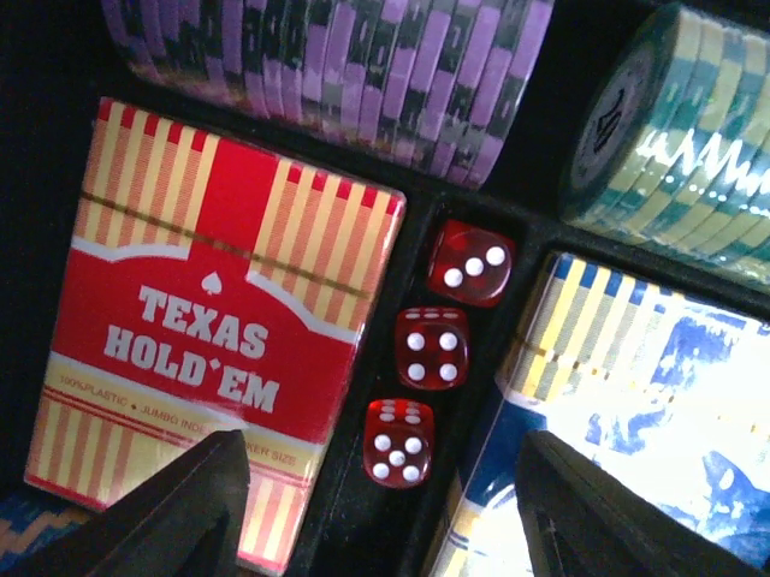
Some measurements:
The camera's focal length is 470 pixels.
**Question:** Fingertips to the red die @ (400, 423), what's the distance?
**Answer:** 0.013 m in a straight line.

